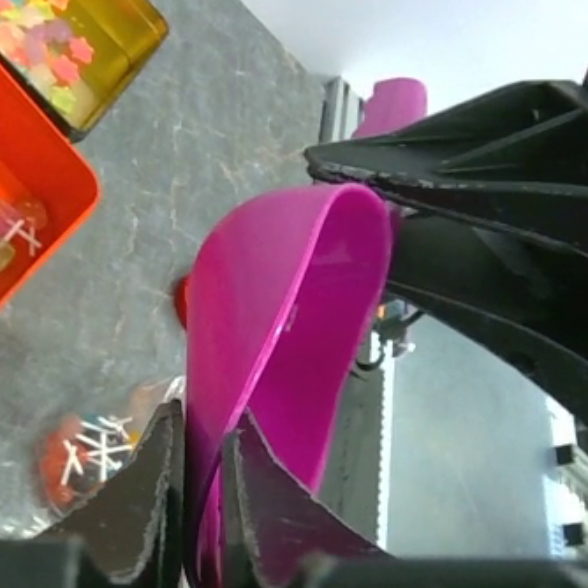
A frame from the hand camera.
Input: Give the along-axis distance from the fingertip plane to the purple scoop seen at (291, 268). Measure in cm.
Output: Looks like 1.7 cm.
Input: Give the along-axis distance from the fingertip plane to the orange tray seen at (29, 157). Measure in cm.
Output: Looks like 28.1 cm.
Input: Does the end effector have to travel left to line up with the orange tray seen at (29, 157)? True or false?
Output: True.
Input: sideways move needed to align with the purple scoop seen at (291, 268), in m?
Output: Roughly 0.017 m right for the purple scoop seen at (291, 268).
